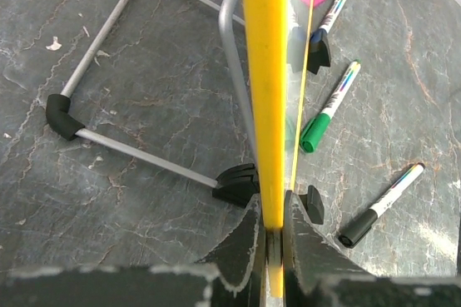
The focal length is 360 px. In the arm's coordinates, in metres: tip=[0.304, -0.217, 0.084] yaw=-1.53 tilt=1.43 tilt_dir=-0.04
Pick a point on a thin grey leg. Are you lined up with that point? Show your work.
Thin grey leg: at (86, 59)
Going straight down, the gripper lands at: (212, 249)
Offset right in the picture: about -0.091 m
Offset up in the picture: about 0.102 m
Picture right, in the arm's axes = (cos(yaw), sin(yaw)) = (cos(-1.53), sin(-1.53)) = (0.041, -0.999)
Picture up, in the arm's axes = (-sin(yaw), cos(yaw)) = (0.999, 0.041)
Move = offset right * picture right + offset up * picture up = -0.091 * (0.041, -0.999) + 0.102 * (0.999, 0.041) = (0.098, 0.095) m
Target = tip + move = (0.304, -0.217) + (0.098, 0.095) = (0.402, -0.122) m
Distance to move = sqrt(0.098^2 + 0.095^2) = 0.136 m
Lined up (within 0.02 m)? 0.136 >= 0.02, so no
